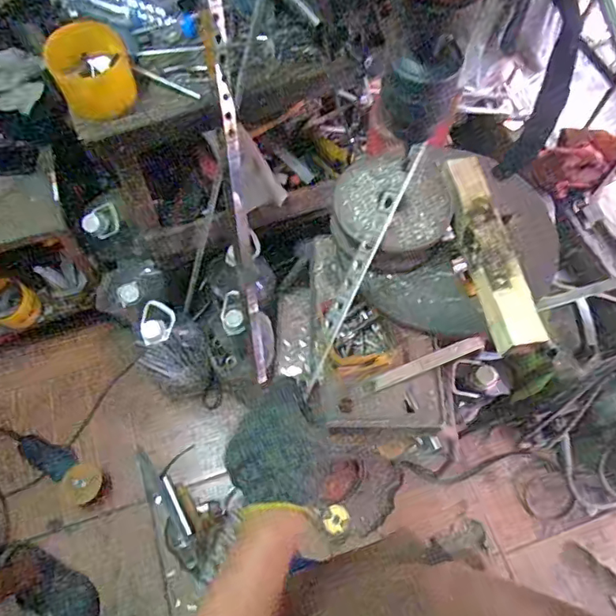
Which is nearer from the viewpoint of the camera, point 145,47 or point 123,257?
point 145,47

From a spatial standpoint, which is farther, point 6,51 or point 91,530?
point 91,530

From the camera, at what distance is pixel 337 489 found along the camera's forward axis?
129.3 cm

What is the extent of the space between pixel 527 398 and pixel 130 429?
3.206 ft

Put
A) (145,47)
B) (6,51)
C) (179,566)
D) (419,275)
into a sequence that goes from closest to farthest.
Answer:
(419,275), (145,47), (6,51), (179,566)

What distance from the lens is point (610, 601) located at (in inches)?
47.06

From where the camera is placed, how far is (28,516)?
4.242ft

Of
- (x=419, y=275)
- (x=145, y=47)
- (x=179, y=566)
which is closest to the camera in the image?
(x=419, y=275)

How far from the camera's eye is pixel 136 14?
809mm

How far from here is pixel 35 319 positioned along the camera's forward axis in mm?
1270

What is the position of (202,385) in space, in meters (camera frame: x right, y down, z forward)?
(-0.282, 0.208, 1.346)

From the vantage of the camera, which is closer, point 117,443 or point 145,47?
point 145,47

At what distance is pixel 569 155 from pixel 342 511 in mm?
984

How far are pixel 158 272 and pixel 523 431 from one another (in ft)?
3.023

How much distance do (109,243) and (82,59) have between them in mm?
514

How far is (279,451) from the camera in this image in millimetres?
1320

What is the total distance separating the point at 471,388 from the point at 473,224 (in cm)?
61.6

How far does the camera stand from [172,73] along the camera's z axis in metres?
0.820

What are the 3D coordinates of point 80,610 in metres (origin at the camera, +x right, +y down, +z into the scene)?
(-0.511, 0.680, 1.129)

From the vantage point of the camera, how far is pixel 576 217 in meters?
1.096

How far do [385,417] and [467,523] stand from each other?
56.7 centimetres

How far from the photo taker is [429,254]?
0.549 m

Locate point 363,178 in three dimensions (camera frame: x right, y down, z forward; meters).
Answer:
(0.060, -0.141, 0.546)
